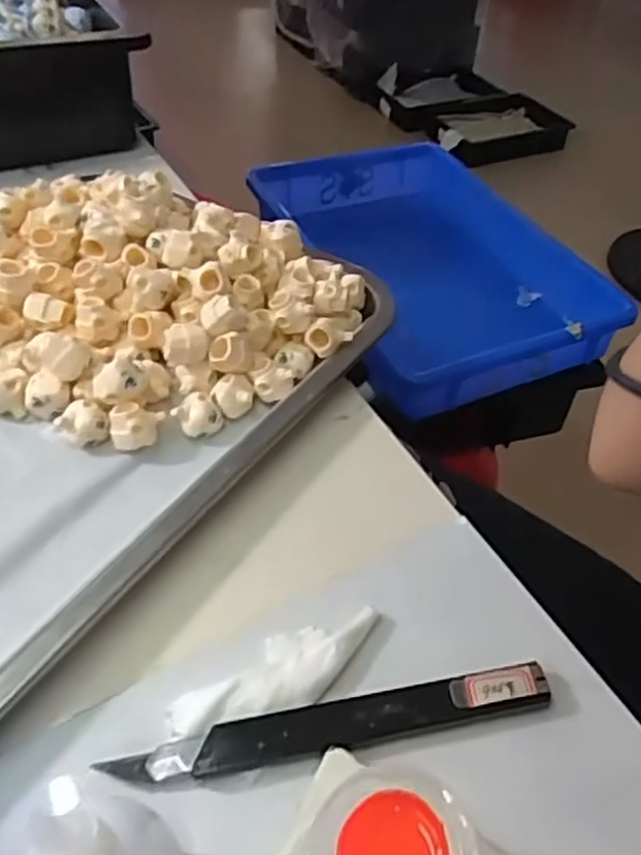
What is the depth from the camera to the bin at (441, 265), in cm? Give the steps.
Edge pixels: (292, 161), (542, 380)
Actual span across the view: about 34.0 cm
Span in pixels = sqrt((542 - 292)^2 + (380 - 161)^2) = 332 px
Focal length: about 700 px
Distance from the camera = focal length * actual span / span in pixels = 700 * 34.0 / 332 = 71.7 cm
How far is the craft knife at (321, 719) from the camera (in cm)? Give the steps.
Edge pixels: (107, 774), (549, 684)
Actual span across the view: about 15.3 cm
Span in pixels = sqrt((549 - 107)^2 + (774 - 684)^2) = 451 px
Distance from the camera = focal length * actual span / span in pixels = 700 * 15.3 / 451 = 23.7 cm
